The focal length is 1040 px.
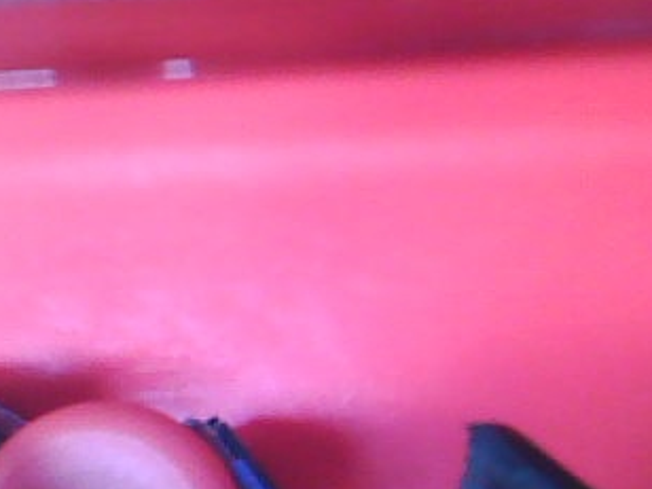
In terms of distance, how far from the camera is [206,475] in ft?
0.433

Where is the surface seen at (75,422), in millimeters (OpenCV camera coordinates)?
(-33, 23, 134)

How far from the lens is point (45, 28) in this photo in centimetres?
19.2

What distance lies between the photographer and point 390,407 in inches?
8.17

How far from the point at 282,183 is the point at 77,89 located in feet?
0.164

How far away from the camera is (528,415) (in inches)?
8.14

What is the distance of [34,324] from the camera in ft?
0.702

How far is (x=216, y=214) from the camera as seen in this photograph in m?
0.217

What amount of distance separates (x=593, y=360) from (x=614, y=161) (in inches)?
1.56

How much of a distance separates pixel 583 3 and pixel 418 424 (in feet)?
0.272

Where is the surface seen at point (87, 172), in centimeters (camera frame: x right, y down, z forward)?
(-5.1, -1.6, 22.0)

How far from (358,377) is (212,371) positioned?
0.096ft

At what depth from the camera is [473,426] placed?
117mm

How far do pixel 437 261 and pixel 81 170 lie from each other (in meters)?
0.077

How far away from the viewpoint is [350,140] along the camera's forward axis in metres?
0.219

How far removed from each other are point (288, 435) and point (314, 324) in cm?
2.2

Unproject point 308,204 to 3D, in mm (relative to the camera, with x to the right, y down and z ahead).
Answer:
(-4, -8, 217)

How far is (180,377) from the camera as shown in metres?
0.210
